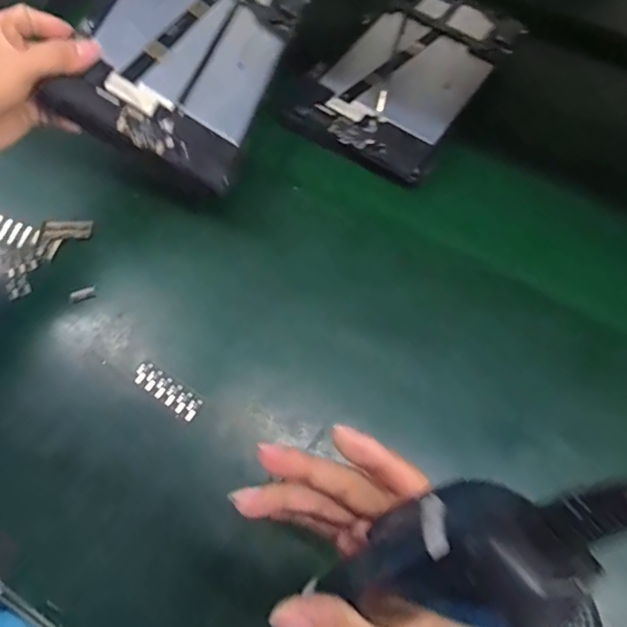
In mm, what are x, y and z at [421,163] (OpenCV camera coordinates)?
(99, -138, 475)

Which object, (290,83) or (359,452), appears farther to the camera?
(290,83)

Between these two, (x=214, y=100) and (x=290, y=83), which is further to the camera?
(x=290, y=83)

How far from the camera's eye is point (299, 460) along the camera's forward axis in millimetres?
251

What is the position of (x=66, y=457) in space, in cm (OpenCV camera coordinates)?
(-18.6, 10.7, 40.6)

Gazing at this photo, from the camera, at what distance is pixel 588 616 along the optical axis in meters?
0.381

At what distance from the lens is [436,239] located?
0.469 meters

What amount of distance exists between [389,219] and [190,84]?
0.209m

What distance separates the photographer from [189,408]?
41.7 cm

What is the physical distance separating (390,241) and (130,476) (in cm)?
28.7

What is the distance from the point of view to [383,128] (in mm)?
481

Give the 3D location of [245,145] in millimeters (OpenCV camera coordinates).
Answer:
(-64, -159, 483)

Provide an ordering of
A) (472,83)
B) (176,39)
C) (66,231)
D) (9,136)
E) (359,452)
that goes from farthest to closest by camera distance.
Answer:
(472,83) → (66,231) → (176,39) → (9,136) → (359,452)

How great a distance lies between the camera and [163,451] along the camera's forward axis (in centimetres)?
40.4

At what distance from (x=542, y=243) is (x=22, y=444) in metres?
0.436

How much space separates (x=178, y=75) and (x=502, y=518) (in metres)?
0.378

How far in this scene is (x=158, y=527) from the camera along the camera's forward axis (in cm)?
38.9

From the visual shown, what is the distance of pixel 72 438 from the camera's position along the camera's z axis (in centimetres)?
41.1

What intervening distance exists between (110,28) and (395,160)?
260 millimetres

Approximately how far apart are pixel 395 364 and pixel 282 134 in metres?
0.234

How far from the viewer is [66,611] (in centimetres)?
37.1

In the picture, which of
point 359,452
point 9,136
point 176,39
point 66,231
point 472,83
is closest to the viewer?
point 359,452

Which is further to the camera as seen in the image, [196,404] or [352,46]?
[352,46]
